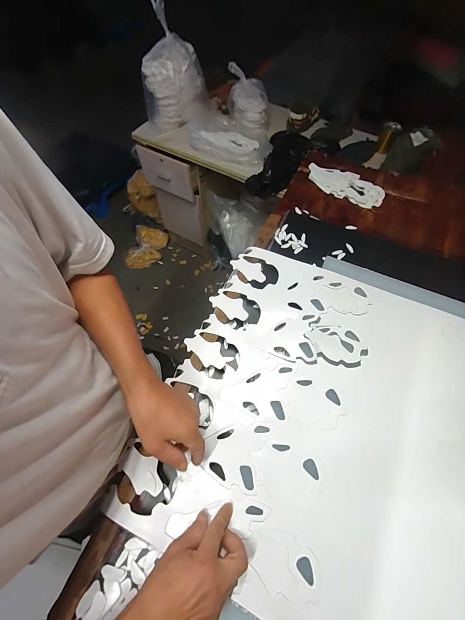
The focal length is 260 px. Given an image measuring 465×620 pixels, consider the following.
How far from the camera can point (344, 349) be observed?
1.702 feet

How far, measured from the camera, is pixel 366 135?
1153mm

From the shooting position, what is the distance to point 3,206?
221mm

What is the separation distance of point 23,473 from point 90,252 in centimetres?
24.2

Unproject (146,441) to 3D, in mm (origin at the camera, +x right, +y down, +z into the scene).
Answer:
(-114, 174, 346)

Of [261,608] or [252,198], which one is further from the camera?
[252,198]

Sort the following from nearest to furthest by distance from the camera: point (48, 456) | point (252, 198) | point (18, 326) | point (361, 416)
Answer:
point (18, 326) < point (48, 456) < point (361, 416) < point (252, 198)

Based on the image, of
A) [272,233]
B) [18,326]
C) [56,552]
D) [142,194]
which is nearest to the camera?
[18,326]

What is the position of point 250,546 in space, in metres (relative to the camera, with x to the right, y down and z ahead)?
(0.026, 0.344, 0.381)

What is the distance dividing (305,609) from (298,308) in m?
0.465

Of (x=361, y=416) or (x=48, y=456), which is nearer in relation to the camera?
(x=48, y=456)

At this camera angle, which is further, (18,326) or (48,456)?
(48,456)

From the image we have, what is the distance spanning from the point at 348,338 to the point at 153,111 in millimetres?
1235

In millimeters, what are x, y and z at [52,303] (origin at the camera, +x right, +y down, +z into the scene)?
(-177, -6, 257)

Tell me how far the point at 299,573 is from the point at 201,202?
1397mm

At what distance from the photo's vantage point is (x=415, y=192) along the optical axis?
2.586 ft

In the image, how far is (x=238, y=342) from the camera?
0.544m

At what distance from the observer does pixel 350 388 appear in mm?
488

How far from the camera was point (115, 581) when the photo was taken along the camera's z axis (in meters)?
0.384

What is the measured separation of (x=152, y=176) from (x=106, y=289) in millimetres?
1106

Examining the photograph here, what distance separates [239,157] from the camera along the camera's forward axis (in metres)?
1.034

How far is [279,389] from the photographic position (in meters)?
0.490

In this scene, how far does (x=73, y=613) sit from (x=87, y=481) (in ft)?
0.698
